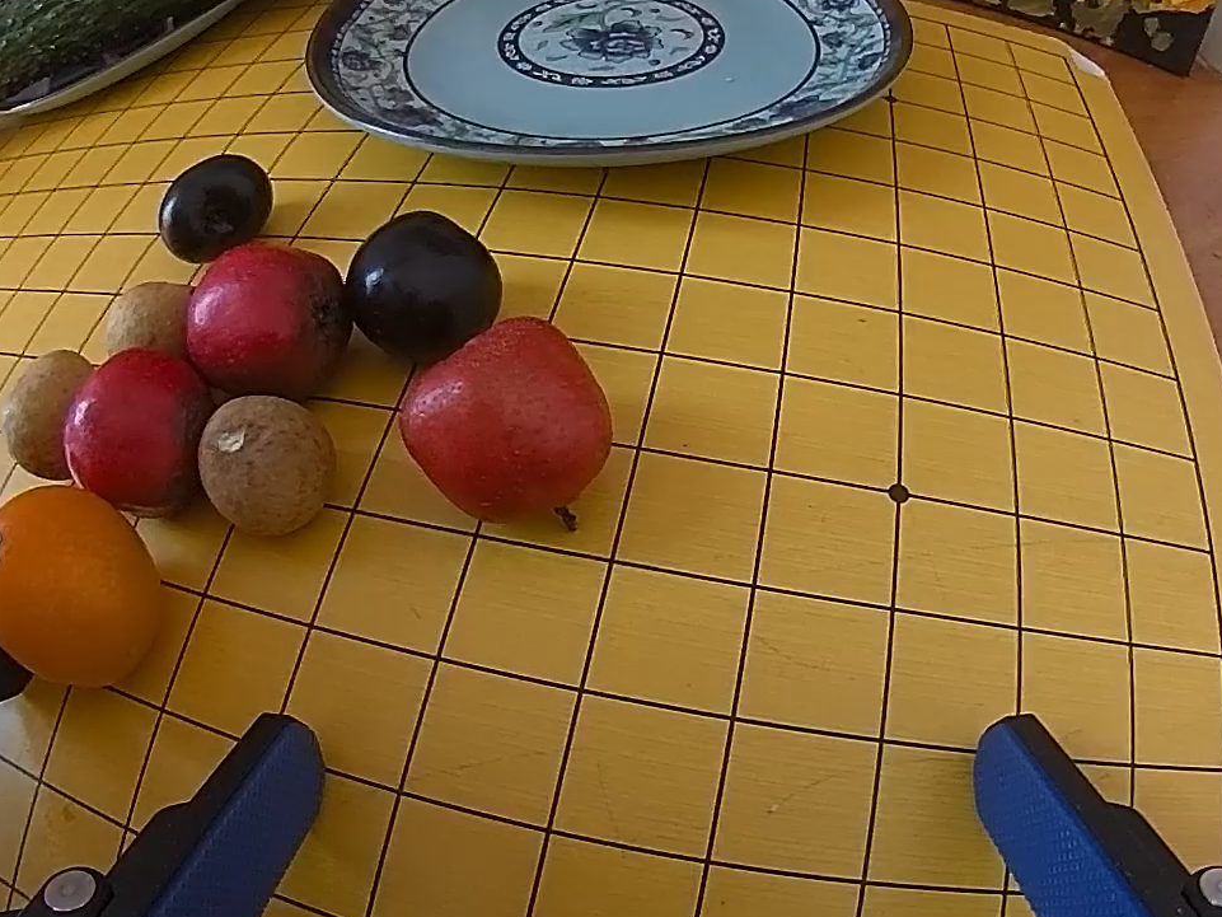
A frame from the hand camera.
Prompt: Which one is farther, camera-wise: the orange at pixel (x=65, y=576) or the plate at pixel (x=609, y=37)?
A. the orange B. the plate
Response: B. the plate

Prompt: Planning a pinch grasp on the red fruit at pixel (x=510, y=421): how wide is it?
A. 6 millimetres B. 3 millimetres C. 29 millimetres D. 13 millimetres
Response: C. 29 millimetres

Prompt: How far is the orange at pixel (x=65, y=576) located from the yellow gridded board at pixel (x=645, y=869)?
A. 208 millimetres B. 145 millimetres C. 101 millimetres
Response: C. 101 millimetres

